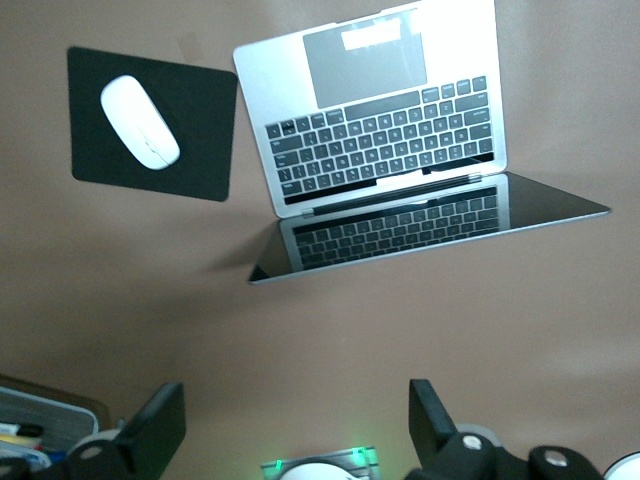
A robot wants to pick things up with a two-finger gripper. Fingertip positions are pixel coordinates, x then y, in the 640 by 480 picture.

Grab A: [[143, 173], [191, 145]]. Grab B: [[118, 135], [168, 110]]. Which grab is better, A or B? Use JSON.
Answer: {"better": "B", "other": "slips"}

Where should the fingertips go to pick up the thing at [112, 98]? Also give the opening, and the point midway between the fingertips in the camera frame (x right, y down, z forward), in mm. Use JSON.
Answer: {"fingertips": [[118, 138], [168, 107]], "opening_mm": 77, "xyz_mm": [-224, -151, 481]}

